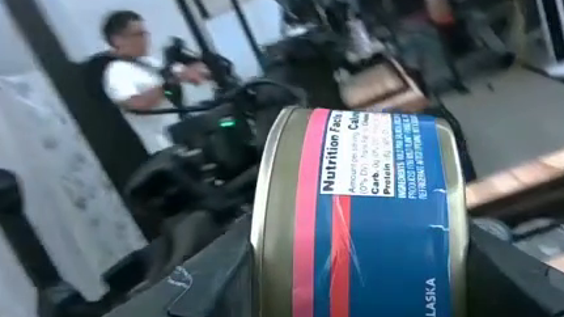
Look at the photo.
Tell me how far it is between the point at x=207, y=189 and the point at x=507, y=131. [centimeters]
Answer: 324 cm.
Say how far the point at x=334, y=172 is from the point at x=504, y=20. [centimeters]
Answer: 501 cm.
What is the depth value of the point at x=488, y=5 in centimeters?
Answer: 429 cm.
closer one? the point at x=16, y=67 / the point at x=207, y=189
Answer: The point at x=207, y=189.
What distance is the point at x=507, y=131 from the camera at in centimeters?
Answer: 311 cm.
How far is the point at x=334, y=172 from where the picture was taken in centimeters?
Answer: 10 cm.
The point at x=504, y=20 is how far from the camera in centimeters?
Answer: 432 cm.
